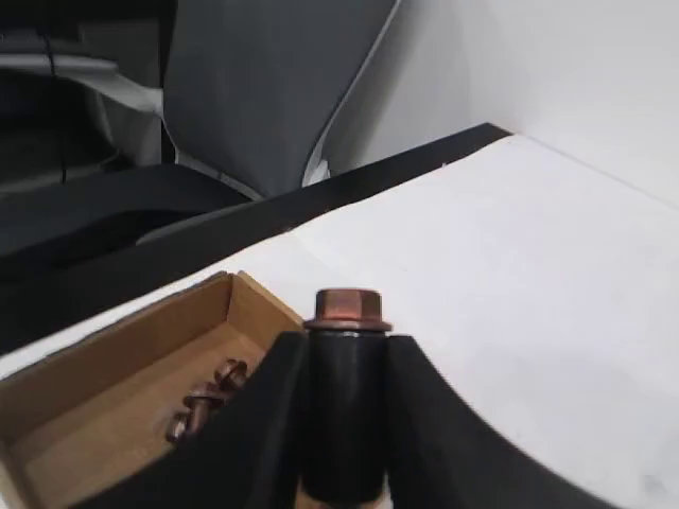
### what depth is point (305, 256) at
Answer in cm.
~42.3cm

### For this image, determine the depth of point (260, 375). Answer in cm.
~9.4cm

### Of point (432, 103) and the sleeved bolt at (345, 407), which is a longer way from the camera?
point (432, 103)

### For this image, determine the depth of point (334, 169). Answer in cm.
~96.8cm

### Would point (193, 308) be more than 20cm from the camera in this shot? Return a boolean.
true

